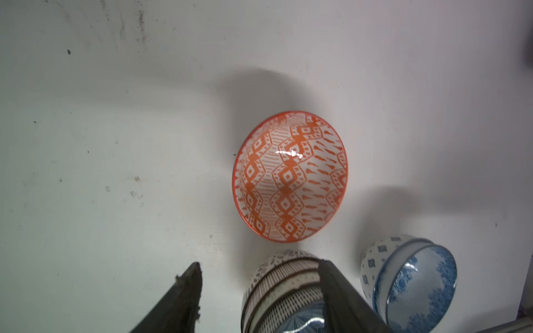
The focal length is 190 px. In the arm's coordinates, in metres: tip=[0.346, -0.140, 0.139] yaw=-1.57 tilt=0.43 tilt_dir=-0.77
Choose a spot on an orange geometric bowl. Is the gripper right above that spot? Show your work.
Orange geometric bowl: pixel (289, 175)
Going straight down, the gripper lands at: (237, 212)
Offset right in the picture ≈ 0.071 m
Offset up in the picture ≈ 0.017 m
Picture right, in the arm's axes = (cos(yaw), sin(yaw)) = (cos(-1.57), sin(-1.57)) = (0.001, -1.000)
Picture up, in the arm's axes = (-sin(yaw), cos(yaw)) = (1.000, 0.001)
Move = offset right · picture right + offset up · picture up = 0.071 · (0.001, -1.000) + 0.017 · (1.000, 0.001) = (0.017, -0.071) m
New position = tip + move = (0.346, -0.140) + (0.017, -0.071) = (0.363, -0.211) m
Length of the move = √(0.017² + (-0.071)²) = 0.073 m
Lined up (within 0.02 m)? 0.073 ≥ 0.02, so no
